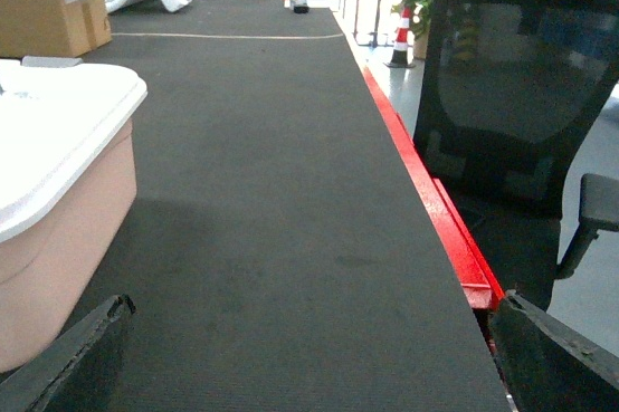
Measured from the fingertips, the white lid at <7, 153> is 29 centimeters away.
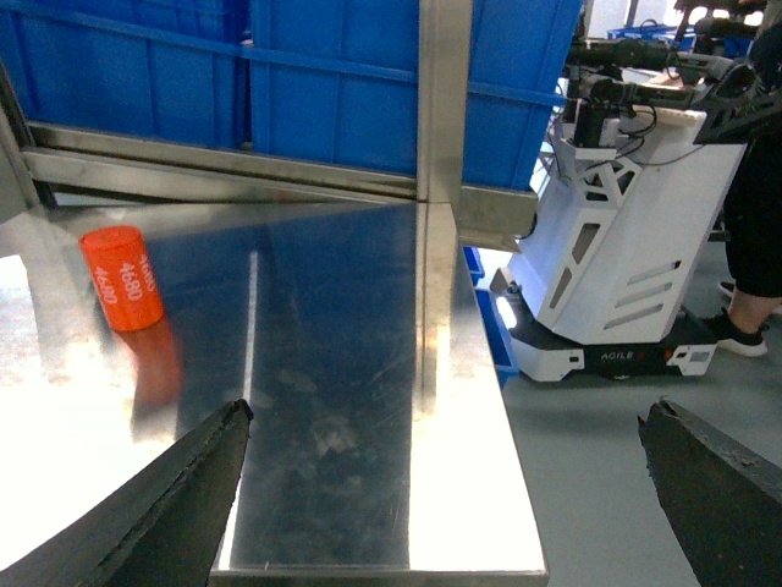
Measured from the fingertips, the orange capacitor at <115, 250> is 39 centimeters away.
